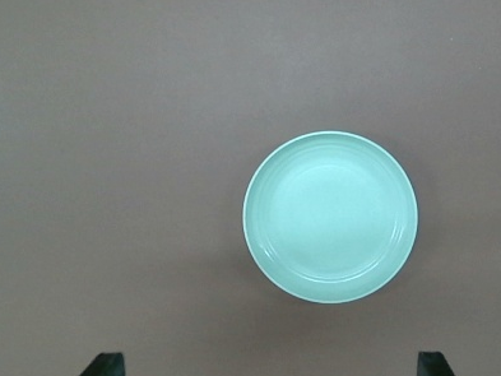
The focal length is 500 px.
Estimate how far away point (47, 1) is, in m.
0.567
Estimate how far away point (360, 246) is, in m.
0.579
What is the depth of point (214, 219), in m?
0.586
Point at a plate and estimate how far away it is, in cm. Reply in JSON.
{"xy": [329, 205], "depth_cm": 57.8}
